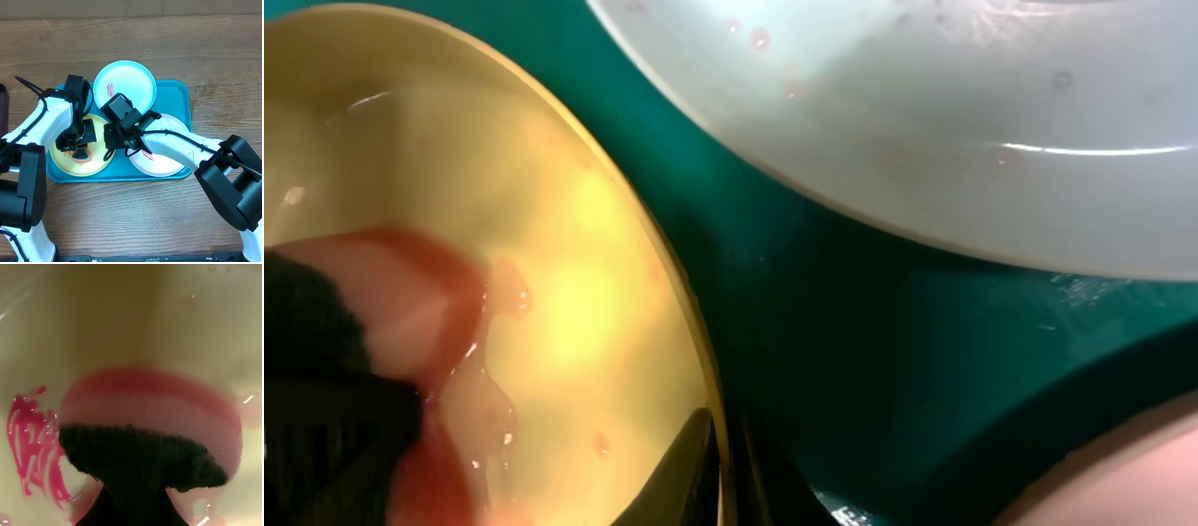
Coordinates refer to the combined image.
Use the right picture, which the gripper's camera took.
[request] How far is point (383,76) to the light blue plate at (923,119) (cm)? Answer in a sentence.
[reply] Point (383,76) and the light blue plate at (923,119) sit about 13.0 centimeters from each other.
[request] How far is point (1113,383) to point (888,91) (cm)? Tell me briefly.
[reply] Point (1113,383) and point (888,91) sit about 6.1 centimeters from each other.
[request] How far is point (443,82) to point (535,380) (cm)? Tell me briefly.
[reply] Point (443,82) and point (535,380) sit about 7.6 centimeters from each other.
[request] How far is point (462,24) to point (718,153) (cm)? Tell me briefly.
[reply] Point (462,24) and point (718,153) sit about 7.4 centimeters from each other.
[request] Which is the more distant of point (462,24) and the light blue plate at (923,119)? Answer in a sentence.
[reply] Of point (462,24) and the light blue plate at (923,119), the one with the larger depth is point (462,24).
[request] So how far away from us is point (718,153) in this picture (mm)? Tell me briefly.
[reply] The camera is separated from point (718,153) by 96 millimeters.
